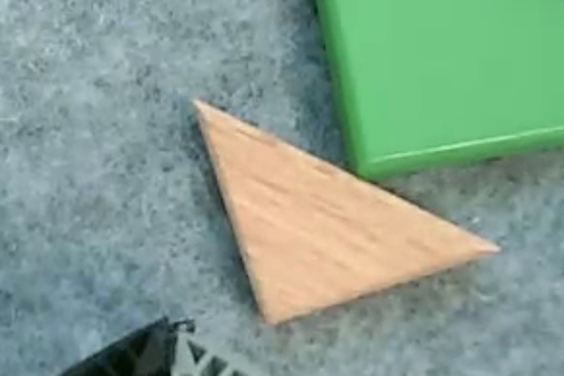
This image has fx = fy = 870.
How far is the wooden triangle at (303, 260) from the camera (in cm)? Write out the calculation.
Actual size ≈ 2.4 cm
Endpoints: (274, 322), (347, 172)
Apparent size = √((347 − 274)² + (322 − 172)²) = 167 px
Depth = focal length × actual size / apparent size = 870 × 2.4 / 167 = 12.5 cm
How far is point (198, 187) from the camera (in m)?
0.14
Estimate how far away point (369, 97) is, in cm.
12.6
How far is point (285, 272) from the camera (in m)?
0.13
